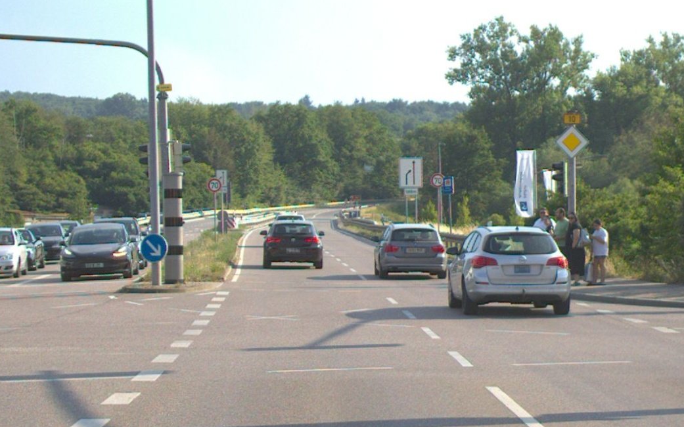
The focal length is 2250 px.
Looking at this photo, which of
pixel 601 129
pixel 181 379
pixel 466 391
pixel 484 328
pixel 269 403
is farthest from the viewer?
pixel 601 129

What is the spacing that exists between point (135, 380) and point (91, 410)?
3.45 m

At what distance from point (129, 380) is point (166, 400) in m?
2.65

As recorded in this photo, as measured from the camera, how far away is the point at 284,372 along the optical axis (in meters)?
23.4

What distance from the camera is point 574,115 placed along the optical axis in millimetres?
53877

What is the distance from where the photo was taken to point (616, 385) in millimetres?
21475

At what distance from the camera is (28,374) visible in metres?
23.1

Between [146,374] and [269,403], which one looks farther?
[146,374]

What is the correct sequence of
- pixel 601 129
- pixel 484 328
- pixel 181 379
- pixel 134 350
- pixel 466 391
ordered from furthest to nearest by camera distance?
pixel 601 129
pixel 484 328
pixel 134 350
pixel 181 379
pixel 466 391

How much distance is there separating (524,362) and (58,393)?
6.68 m

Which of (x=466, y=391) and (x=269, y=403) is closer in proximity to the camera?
(x=269, y=403)

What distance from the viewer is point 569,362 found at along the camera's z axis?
82.3ft

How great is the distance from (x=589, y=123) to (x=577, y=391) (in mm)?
33652

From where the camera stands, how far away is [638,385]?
21.5 metres

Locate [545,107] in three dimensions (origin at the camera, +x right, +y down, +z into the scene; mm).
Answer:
(4930, -2554, 54667)

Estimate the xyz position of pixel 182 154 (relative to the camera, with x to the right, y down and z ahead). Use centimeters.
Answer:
(-348, -128, 4945)

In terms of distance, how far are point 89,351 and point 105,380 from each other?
4605 mm

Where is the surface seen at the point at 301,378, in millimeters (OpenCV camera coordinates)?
(-406, 1624, 22265)

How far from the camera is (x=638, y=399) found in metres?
19.9

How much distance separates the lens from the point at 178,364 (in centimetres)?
2445

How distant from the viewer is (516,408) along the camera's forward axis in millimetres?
18934

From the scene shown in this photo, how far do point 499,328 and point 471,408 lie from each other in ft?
43.7

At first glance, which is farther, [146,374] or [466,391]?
[146,374]
